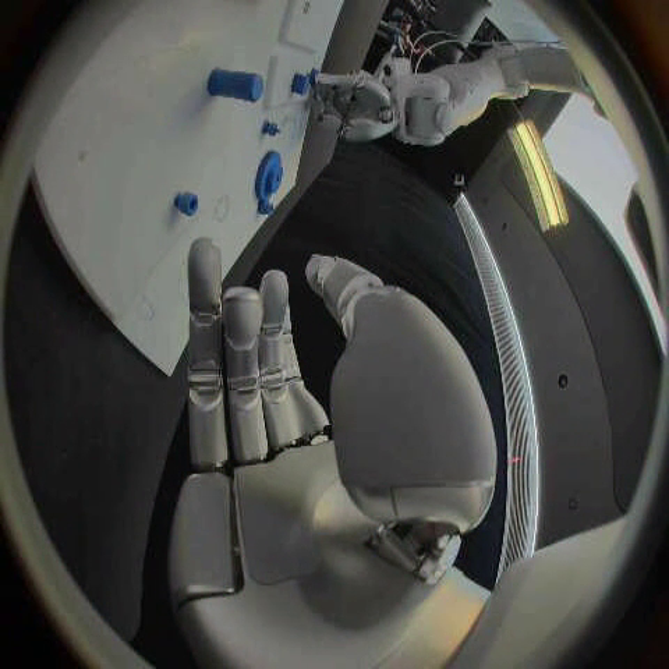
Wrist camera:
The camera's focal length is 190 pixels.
**Question:** Can you measure the spot at <487, 367> to the spot at <179, 209> in centimetres? Leave out the unit.
**Answer:** 196

**Question:** Need to know the nearer one: the spot at <179, 209> or the spot at <487, 367>.
**Answer:** spot at <179, 209>

**Question:** What's the camera's distance to the spot at <374, 177> in centimetres? Leave out the unit.
**Answer:** 152

